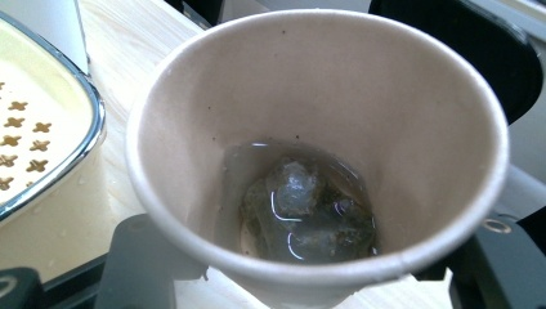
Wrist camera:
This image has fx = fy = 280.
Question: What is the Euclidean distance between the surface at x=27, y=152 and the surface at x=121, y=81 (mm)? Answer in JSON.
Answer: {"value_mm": 215}

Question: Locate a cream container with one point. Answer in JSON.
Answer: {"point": [44, 148]}

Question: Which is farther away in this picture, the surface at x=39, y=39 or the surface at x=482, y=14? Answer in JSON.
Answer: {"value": "surface at x=482, y=14"}

